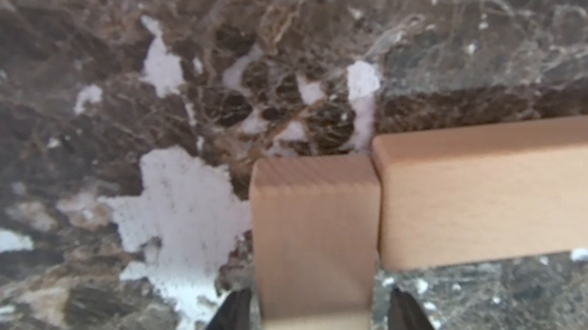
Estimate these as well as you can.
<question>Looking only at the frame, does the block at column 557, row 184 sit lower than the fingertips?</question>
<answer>No</answer>
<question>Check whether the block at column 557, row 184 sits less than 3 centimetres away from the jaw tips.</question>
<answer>No</answer>
